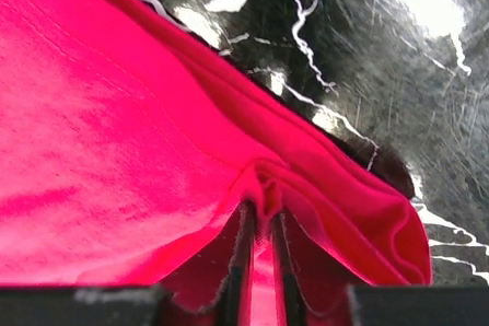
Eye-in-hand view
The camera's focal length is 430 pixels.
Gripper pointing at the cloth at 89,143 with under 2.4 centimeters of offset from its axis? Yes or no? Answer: no
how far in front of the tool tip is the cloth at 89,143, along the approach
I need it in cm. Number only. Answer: 1.0
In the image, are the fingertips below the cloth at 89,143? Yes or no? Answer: yes
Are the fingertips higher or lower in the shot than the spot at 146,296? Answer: higher
